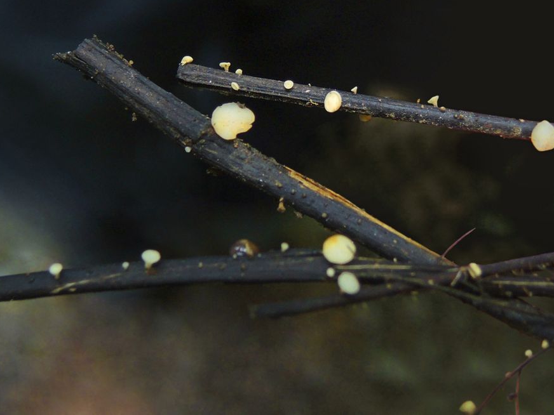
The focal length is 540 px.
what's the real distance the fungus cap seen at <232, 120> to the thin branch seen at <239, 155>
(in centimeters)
About 0.3 centimeters.
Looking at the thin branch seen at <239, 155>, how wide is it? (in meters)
About 0.003 meters.
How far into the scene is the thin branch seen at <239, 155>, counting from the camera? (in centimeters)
About 4.9 centimeters.
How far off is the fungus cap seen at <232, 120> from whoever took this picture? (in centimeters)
About 4.8 centimeters.
